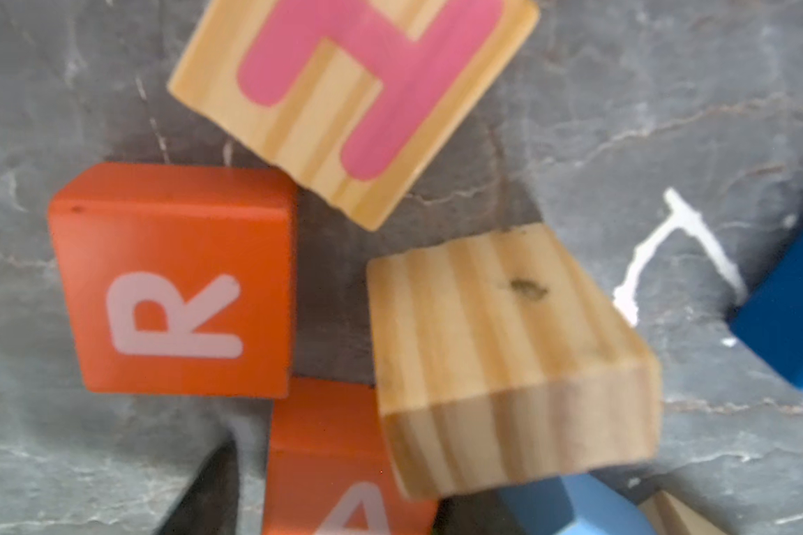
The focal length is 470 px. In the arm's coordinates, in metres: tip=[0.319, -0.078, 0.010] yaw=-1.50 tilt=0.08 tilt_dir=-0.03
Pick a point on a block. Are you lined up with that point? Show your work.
Block: at (350, 531)
Where the gripper would land: (337, 476)
Offset right in the image ≈ 0.002 m
Offset up in the image ≈ 0.005 m (measured in the arm's xy plane; from this camera angle, the point appears below the landing spot)
Image right, in the arm's axes = (cos(yaw), sin(yaw)) = (cos(-1.50), sin(-1.50)) = (0.071, -0.997)
Image up, in the arm's axes = (-sin(yaw), cos(yaw)) = (0.997, 0.071)
Move = offset right × image right + offset up × image up = 0.002 × (0.071, -0.997) + 0.005 × (0.997, 0.071) = (0.005, -0.002) m
New position = tip + move = (0.319, -0.078) + (0.005, -0.002) = (0.324, -0.080) m
Length of the move = √(0.005² + (-0.002)²) = 0.005 m
Lined up (within 0.02 m)? 0.005 < 0.02, so yes
